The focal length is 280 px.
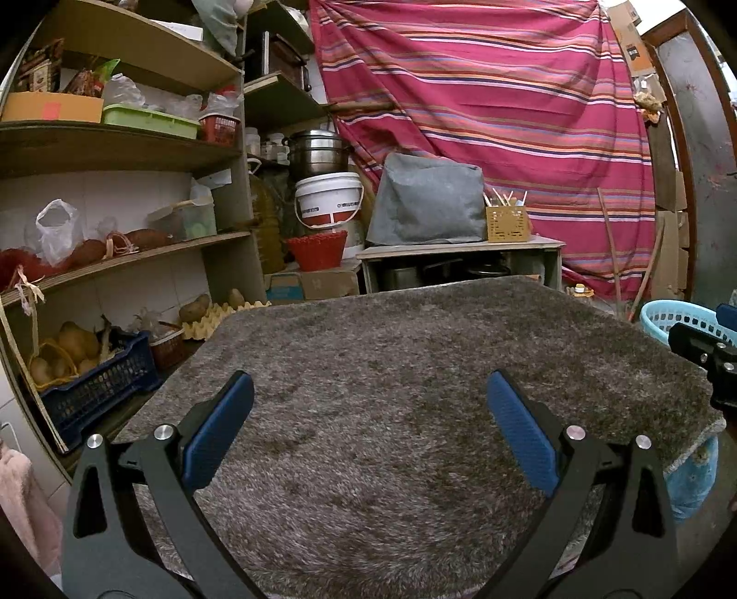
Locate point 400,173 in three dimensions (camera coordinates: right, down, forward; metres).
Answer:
(0.124, -0.469, 1.040)

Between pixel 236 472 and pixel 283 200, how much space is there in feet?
4.075

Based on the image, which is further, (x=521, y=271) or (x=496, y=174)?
(x=496, y=174)

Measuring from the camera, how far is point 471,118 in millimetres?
1117

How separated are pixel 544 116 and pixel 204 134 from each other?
1.498m

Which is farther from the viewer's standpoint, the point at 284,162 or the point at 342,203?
the point at 284,162

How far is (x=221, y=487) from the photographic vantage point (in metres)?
0.172

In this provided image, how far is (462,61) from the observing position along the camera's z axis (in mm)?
982

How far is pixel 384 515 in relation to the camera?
0.147 metres

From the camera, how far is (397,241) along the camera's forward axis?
3.821 ft

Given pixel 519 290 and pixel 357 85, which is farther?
pixel 357 85

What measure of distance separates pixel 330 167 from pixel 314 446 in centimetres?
116.1

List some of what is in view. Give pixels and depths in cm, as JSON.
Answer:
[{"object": "striped red curtain", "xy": [484, 115], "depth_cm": 110.3}, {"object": "white bucket", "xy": [330, 198], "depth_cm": 113.5}]

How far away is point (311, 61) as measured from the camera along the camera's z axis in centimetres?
116.5

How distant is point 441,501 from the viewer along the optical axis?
0.496 ft

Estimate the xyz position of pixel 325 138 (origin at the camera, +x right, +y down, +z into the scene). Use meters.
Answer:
(-0.189, -0.680, 1.100)

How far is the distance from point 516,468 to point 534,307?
35.9 cm

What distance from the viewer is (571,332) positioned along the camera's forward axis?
334mm
